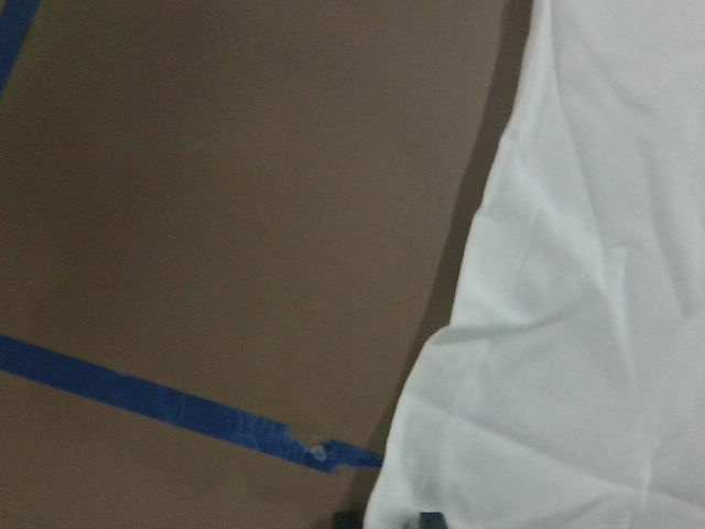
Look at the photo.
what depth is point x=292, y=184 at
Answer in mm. The camera is 164 mm from point x=292, y=184.
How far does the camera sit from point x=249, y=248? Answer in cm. 16.1 cm.
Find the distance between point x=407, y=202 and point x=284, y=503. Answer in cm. It's about 10.0 cm.
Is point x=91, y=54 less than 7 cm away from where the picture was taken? No
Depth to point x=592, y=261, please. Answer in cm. 16.7 cm, roughly.
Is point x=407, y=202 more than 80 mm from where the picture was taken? Yes
